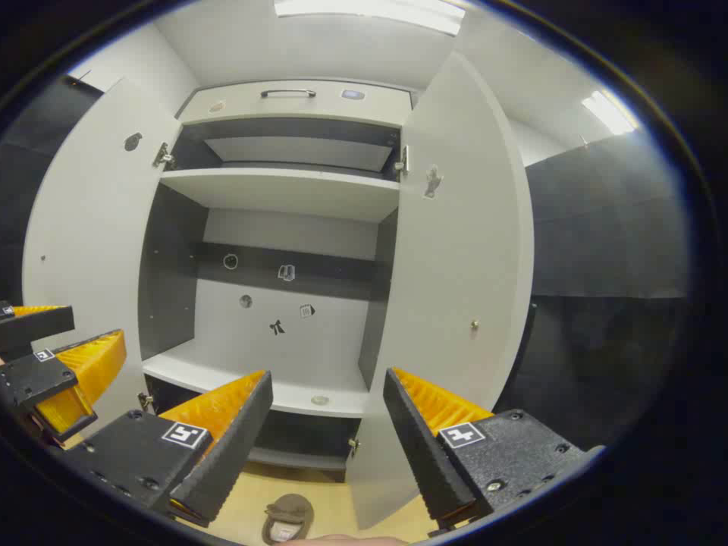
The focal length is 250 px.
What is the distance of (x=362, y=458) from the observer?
0.306 m

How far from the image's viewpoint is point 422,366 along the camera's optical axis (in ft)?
0.775

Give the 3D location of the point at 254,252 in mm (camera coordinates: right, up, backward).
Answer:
(-300, 68, -623)

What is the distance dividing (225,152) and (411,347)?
0.711 meters

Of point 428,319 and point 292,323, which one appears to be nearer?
point 428,319

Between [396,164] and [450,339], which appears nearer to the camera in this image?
[450,339]

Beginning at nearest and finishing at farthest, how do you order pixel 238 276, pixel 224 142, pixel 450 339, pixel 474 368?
pixel 474 368, pixel 450 339, pixel 224 142, pixel 238 276

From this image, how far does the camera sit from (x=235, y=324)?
1.988 feet

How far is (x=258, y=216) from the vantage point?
62.9 centimetres

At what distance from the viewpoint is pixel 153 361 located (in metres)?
0.342

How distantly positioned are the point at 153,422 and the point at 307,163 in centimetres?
73.2

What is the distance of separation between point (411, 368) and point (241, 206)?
0.612 m

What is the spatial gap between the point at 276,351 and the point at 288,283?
224mm

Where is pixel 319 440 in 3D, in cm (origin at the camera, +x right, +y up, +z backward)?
(-8.7, -46.4, -45.4)

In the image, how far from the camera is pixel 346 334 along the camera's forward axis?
65.3 cm

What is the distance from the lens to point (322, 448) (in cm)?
42.5

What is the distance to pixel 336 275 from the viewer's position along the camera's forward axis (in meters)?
0.654

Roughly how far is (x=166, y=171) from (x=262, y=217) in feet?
1.048

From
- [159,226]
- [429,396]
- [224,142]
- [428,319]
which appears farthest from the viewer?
[224,142]

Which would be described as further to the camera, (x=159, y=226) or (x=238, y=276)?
(x=238, y=276)

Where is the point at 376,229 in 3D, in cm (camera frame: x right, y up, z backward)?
(3.7, 13.8, -67.6)

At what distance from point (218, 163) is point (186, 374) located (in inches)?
26.08

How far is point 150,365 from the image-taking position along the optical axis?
0.319m
